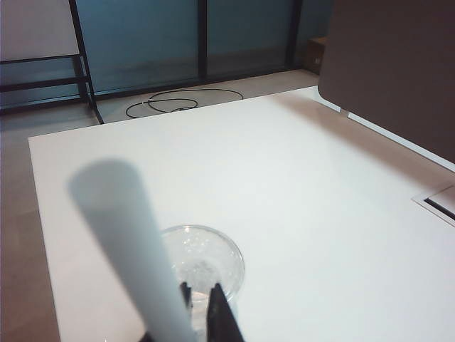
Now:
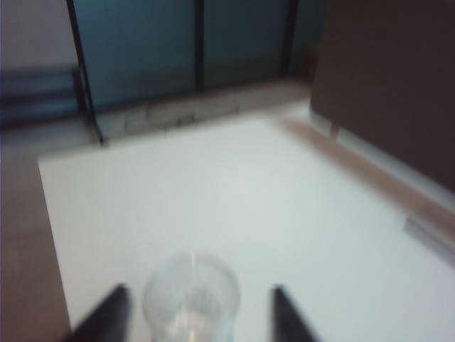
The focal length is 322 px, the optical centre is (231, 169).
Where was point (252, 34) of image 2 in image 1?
[257, 20]
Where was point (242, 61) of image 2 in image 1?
[247, 48]
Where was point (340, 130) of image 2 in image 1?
[352, 106]
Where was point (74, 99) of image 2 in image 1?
[74, 86]
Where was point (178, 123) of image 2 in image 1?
[180, 110]
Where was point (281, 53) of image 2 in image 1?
[286, 40]
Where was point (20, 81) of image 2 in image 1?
[20, 66]
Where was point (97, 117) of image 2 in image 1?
[98, 104]
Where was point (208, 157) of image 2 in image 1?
[211, 133]
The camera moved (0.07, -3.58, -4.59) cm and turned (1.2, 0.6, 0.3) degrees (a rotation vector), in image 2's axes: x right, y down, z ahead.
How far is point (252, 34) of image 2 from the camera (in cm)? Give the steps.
Same point in image 1: (257, 20)
Lens distortion: small
Without the rotation = (257, 20) rotated by (-1.2, -0.6, -0.3) degrees = (253, 28)
Parallax in y = 28 − 34 = -6 px, too small to triangulate
Estimated depth ≈ 301.8 cm
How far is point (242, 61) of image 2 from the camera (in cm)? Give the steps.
Same point in image 1: (247, 48)
Lens distortion: small
Without the rotation = (247, 48) rotated by (-1.2, -0.6, -0.3) degrees = (243, 56)
Parallax in y = 56 − 61 = -5 px, too small to triangulate
Estimated depth ≈ 311.1 cm
